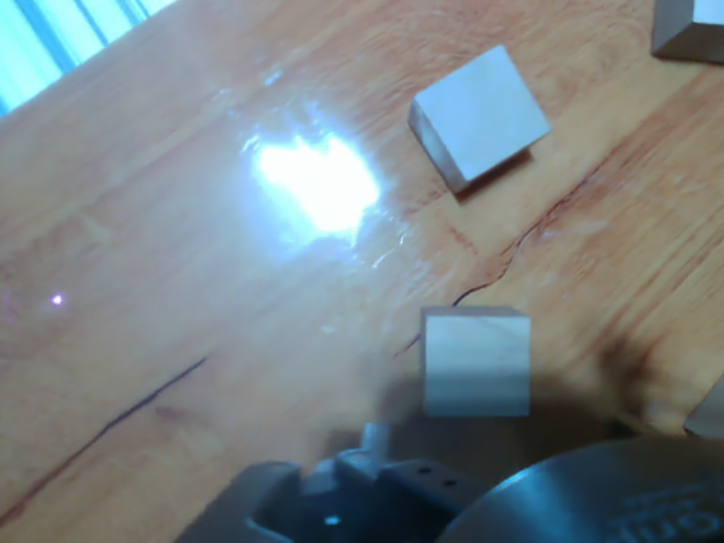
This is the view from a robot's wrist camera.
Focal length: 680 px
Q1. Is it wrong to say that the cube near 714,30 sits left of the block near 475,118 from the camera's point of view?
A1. Yes.

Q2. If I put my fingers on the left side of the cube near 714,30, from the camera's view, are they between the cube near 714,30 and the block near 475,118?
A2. Yes.

